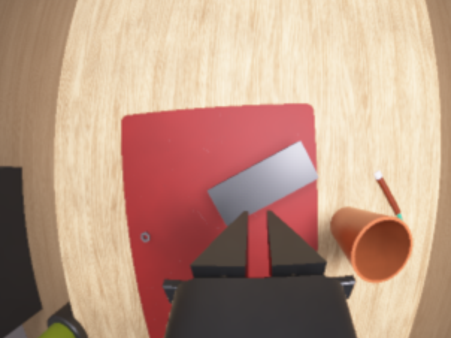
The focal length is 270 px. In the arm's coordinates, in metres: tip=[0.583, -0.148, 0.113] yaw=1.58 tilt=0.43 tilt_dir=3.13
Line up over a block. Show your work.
Block: pixel (263, 183)
Spot straight below the gripper: (256, 195)
Gap right in the image ≈ 0.009 m
Gap up in the image ≈ 0.015 m
Image right, in the arm's axes = (cos(yaw), sin(yaw)) = (cos(1.58), sin(1.58)) = (-0.009, 1.000)
Image up, in the arm's axes = (-sin(yaw), cos(yaw)) = (-1.000, -0.009)
Move = gap right × image right + gap up × image up = 0.009 × (-0.009, 1.000) + 0.015 × (-1.000, -0.009) = (-0.015, 0.009) m
New position = tip + move = (0.583, -0.148) + (-0.015, 0.009) = (0.568, -0.139) m
Distance to move = √((-0.015)² + 0.009²) = 0.017 m
Lined up before the move (within 0.02 m)? 0.017 < 0.02, so yes
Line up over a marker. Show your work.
Marker: pixel (387, 193)
Spot straight below the gripper: (256, 195)
Gap right in the image ≈ 0.183 m
Gap up in the image ≈ -0.009 m
Image right, in the arm's axes = (cos(yaw), sin(yaw)) = (cos(1.58), sin(1.58)) = (-0.009, 1.000)
Image up, in the arm's axes = (-sin(yaw), cos(yaw)) = (-1.000, -0.009)
Move = gap right × image right + gap up × image up = 0.183 × (-0.009, 1.000) + (-0.009) × (-1.000, -0.009) = (0.007, 0.183) m
New position = tip + move = (0.583, -0.148) + (0.007, 0.183) = (0.590, 0.035) m
Distance to move = √(0.007² + 0.183²) = 0.183 m
Lined up before the move (within 0.02 m)? 0.183 ≥ 0.02, so no
